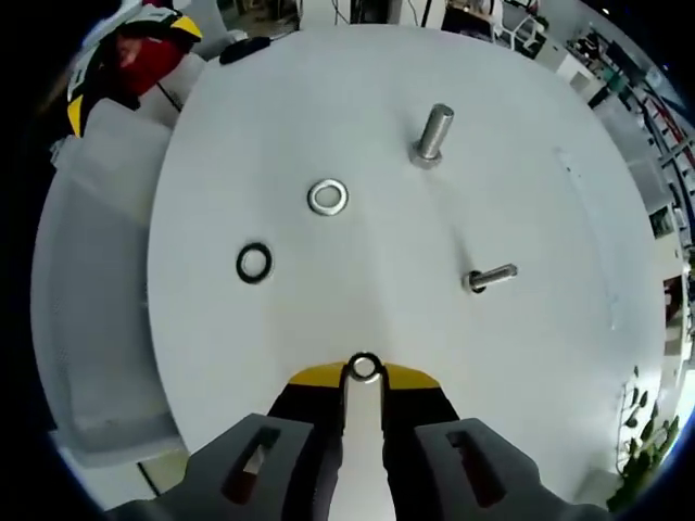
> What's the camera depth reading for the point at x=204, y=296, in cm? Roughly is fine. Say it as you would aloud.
Seventeen centimetres
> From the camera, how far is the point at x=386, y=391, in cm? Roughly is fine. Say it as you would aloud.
Nine centimetres
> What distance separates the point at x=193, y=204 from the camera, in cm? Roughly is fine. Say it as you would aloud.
Nineteen centimetres
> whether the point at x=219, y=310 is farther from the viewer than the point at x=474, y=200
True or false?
False
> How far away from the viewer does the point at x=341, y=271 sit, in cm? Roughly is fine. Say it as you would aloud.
Eighteen centimetres
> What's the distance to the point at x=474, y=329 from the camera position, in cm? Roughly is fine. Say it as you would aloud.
Seventeen centimetres
